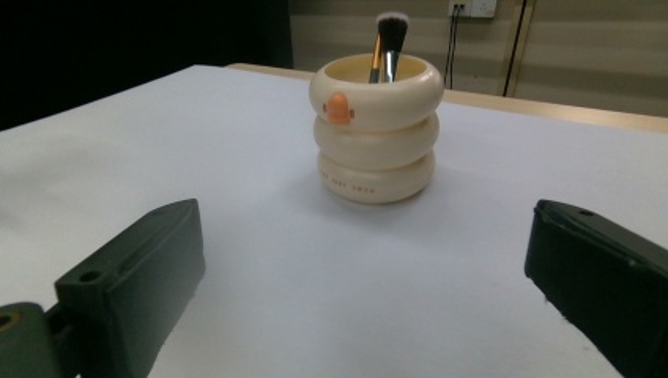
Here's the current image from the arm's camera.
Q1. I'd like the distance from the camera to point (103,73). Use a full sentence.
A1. The distance between the lens and point (103,73) is 92.5 cm.

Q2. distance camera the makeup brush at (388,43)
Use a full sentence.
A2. The distance between the lens and the makeup brush at (388,43) is 27.7 cm.

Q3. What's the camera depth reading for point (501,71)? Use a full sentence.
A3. The z-distance from the camera to point (501,71) is 138.2 cm.

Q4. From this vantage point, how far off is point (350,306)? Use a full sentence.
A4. The camera depth at point (350,306) is 20.4 cm.

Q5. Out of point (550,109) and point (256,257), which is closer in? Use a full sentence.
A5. In the comparison between point (550,109) and point (256,257), the closer to the camera is point (256,257).

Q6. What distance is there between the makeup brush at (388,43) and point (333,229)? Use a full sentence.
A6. Point (333,229) lies at a distance from the makeup brush at (388,43) of about 15.6 cm.

